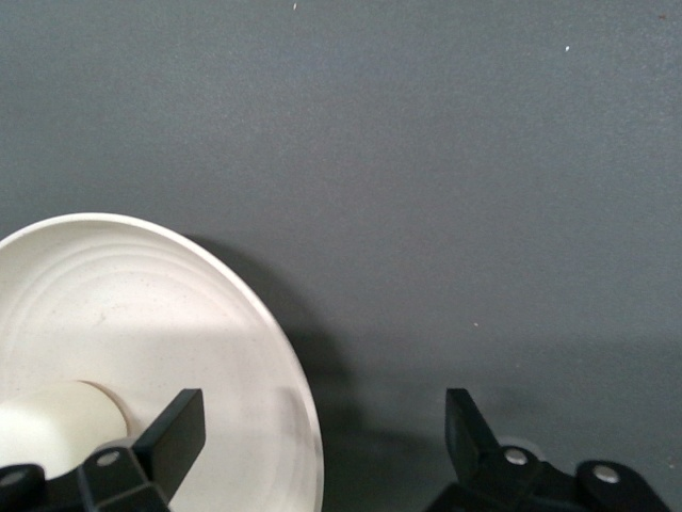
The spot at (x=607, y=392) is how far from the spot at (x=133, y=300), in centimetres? 20.5
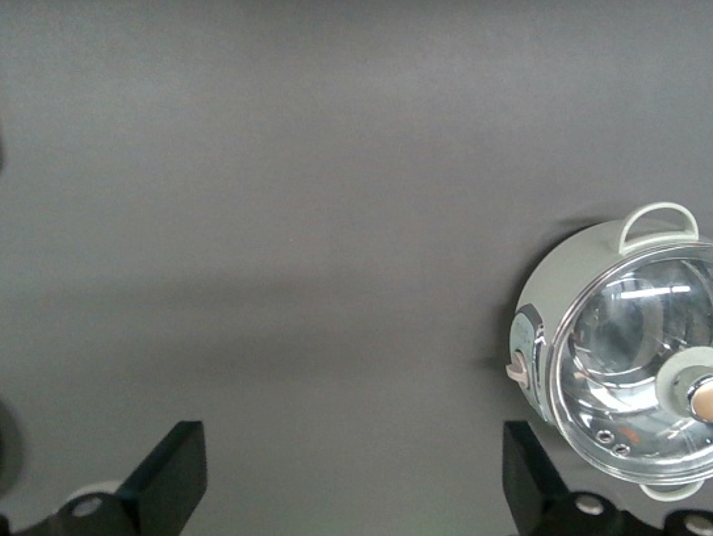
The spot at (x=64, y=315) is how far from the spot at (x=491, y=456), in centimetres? 54.5
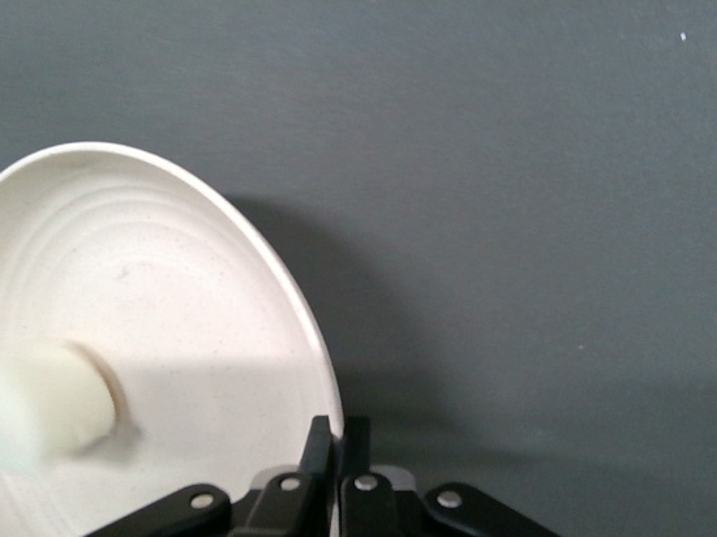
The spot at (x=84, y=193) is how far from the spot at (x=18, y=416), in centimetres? 7.6
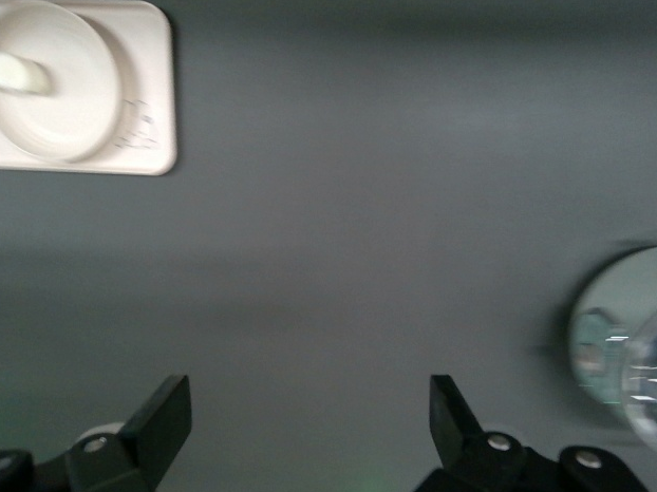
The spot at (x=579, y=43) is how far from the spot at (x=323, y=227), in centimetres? 39.8
